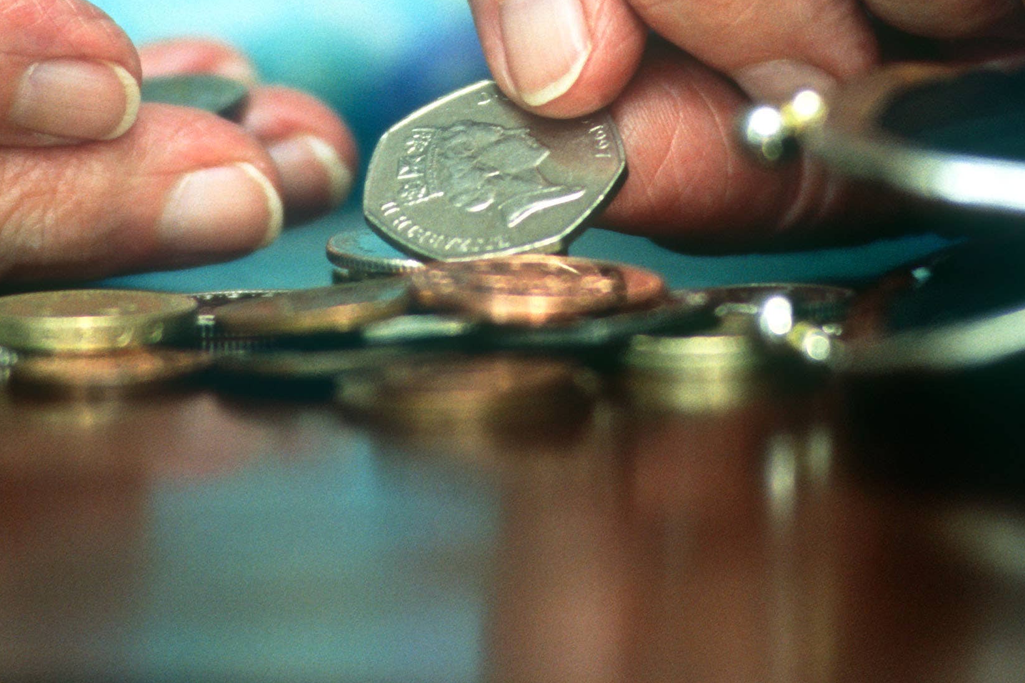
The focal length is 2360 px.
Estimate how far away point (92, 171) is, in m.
0.26
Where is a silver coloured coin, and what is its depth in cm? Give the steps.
Position in the image: (488, 179)
Edge pixels: (369, 189), (626, 164)
Size in pixels = √((626 − 369)² + (189 − 164)²) = 258 px
Physical size ≈ 2.8 cm
Distance = focal length × physical size ÷ size in pixels = 2360 × 2.8 ÷ 258 = 25.6 cm
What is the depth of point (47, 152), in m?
0.26
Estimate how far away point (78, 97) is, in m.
0.25
